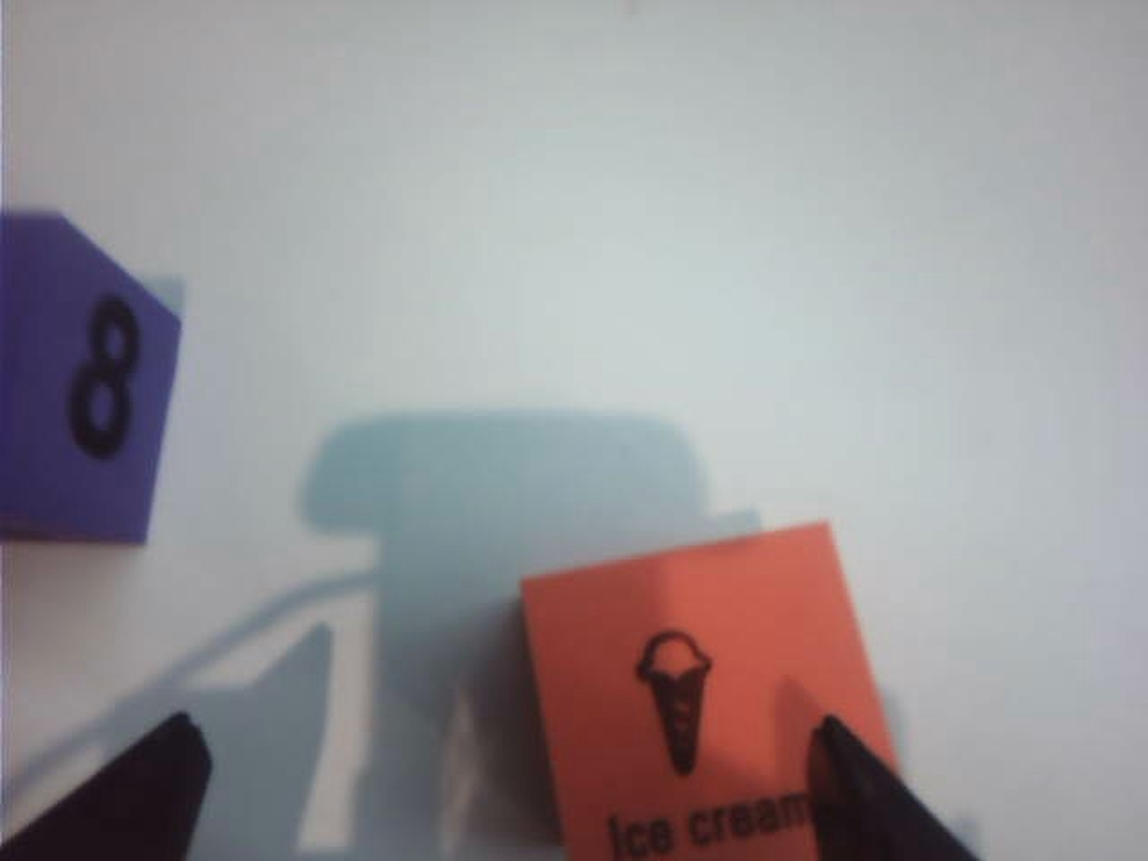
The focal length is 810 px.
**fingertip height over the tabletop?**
approx. 7.5 cm

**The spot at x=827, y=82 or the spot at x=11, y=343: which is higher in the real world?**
the spot at x=11, y=343

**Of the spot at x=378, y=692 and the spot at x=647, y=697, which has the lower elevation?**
the spot at x=378, y=692

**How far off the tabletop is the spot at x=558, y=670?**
approx. 5.1 cm

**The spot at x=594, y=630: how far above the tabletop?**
approx. 5.1 cm

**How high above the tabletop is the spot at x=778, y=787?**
approx. 5.1 cm

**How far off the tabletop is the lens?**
approx. 17.7 cm

